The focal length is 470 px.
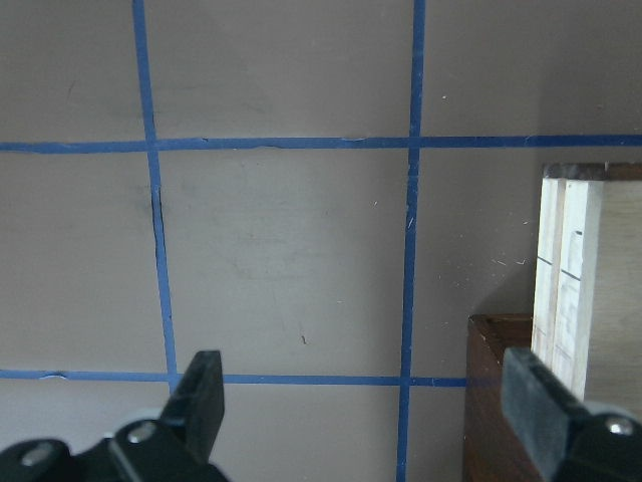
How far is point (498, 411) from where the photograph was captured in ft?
1.22

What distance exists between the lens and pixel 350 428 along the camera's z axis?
0.49 metres

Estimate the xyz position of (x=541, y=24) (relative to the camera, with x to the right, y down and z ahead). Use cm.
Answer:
(17.8, -18.1, 39.2)

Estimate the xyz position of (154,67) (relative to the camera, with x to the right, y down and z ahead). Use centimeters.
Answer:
(-15.3, -15.1, 41.2)

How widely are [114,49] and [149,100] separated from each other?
0.05 meters

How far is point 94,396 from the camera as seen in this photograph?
490 mm

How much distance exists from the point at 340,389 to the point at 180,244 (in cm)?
21.5

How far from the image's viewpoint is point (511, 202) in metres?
0.43

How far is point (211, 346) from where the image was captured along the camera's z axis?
0.47 m

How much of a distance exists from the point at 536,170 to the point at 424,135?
10.5cm

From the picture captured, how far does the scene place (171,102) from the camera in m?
0.42

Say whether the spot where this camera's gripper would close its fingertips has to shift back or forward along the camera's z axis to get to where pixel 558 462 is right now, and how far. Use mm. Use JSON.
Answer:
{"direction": "back", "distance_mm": 81}

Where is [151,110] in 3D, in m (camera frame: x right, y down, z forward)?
(-0.159, -0.116, 0.420)

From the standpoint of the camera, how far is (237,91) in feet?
1.36

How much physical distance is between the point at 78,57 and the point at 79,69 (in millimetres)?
10

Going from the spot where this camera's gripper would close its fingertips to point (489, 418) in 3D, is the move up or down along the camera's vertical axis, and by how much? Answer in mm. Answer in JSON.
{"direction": "down", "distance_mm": 113}

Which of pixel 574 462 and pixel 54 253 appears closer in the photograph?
pixel 574 462

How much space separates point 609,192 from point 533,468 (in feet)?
0.62

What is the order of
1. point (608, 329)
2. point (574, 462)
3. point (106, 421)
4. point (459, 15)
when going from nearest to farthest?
point (574, 462) → point (608, 329) → point (459, 15) → point (106, 421)

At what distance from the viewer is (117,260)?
45.5 centimetres

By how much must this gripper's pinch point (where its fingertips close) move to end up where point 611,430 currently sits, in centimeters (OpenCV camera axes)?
(4.6, 0.0, -6.5)

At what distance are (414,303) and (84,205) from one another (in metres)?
0.33

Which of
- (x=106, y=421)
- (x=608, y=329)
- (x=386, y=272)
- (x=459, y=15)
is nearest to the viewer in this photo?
(x=608, y=329)

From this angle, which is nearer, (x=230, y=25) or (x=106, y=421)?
(x=230, y=25)

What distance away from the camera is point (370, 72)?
1.332 feet

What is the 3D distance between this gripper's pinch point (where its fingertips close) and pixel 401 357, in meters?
0.32

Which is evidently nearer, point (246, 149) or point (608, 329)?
point (608, 329)
